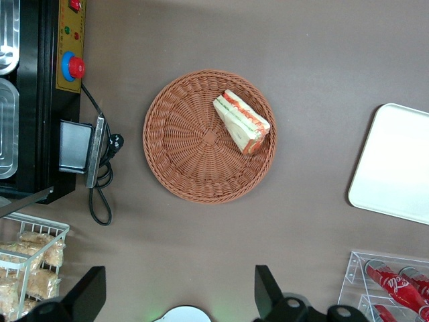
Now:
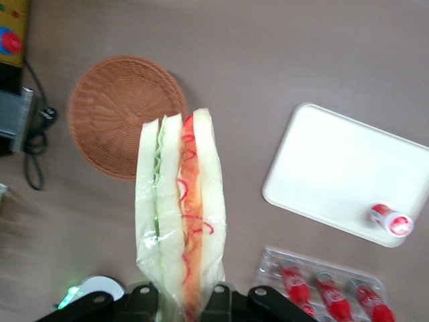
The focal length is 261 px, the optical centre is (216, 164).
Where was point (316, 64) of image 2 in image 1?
[393, 62]
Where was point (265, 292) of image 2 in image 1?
on the gripper
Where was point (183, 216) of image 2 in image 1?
out of view
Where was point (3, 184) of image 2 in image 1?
[66, 223]
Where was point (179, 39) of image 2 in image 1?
[253, 48]
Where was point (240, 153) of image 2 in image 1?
[322, 159]
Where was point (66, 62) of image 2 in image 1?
[128, 82]
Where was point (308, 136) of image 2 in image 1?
[389, 135]
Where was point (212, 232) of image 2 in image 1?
moved
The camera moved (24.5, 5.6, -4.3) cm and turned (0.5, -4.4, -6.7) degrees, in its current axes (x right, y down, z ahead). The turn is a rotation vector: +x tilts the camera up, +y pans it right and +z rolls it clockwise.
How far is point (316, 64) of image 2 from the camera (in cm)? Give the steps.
Same point in image 1: (393, 62)
Lens distortion: small
With the camera's turn undone = (393, 62) rotated by (-0.5, 4.4, 6.7) degrees = (435, 82)
Parallax in x = 435 - 316 = 119 px
Pixels from centre = 435 - 216 = 219 px
Depth = (focal length * move right - pixels from centre * move ahead) / parallax = (261 * 24.5 - 219 * (-4.3)) / 119 = (6394.5 - (-941.7)) / 119 = 7336.2 / 119 = 61.6 cm
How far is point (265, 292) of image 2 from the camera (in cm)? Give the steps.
Same point in image 1: it moves with the camera, so can't triangulate
Estimated depth ≈ 10.8 cm
